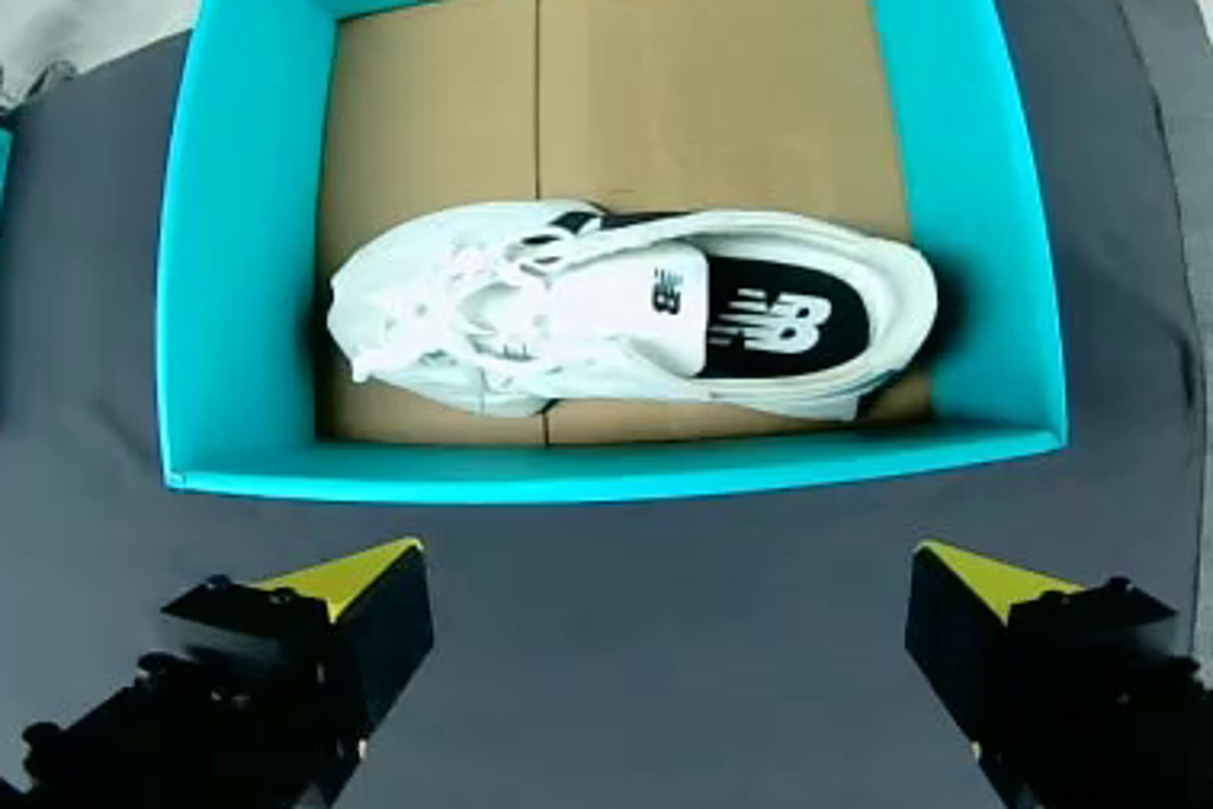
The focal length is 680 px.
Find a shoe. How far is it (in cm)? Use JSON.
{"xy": [482, 306], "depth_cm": 28.2}
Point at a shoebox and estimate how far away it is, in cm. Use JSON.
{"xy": [733, 8], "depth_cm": 38.3}
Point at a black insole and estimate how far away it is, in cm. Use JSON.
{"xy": [784, 319], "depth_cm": 31.3}
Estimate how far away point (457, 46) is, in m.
0.385
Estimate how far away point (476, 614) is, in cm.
34.9
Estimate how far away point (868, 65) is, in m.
0.378
